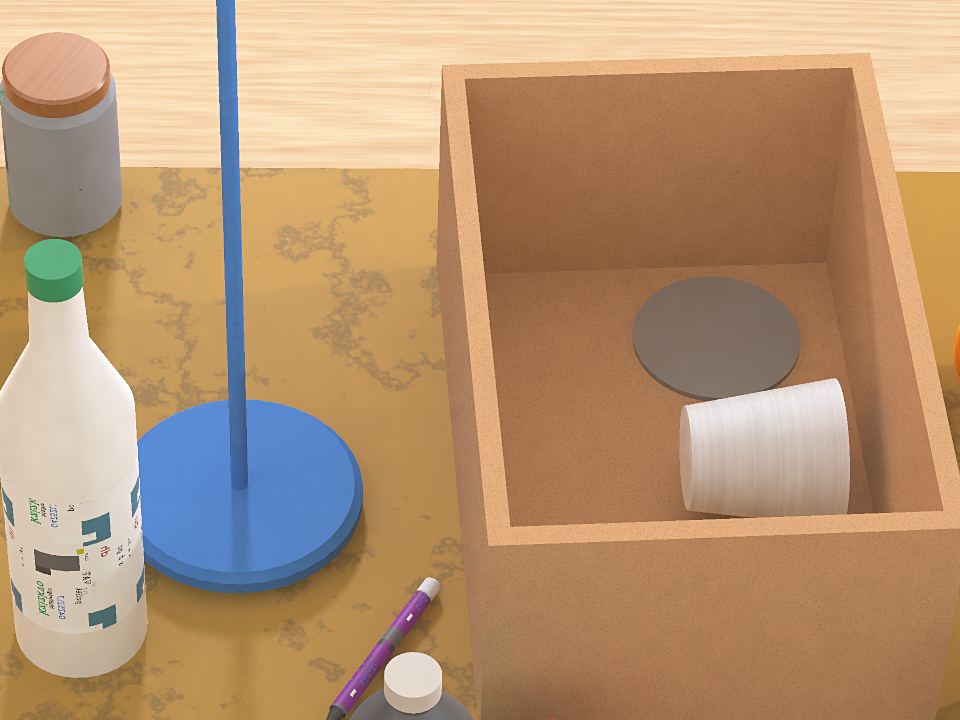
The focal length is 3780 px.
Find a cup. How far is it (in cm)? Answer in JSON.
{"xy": [767, 453], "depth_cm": 219.1}
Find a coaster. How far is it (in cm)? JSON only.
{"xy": [716, 338], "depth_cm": 234.8}
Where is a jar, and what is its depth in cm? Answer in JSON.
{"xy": [60, 134], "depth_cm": 233.0}
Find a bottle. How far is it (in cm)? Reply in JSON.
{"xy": [70, 484], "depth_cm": 203.8}
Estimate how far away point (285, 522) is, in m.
2.22
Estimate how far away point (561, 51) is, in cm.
343.9
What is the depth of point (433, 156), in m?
3.34
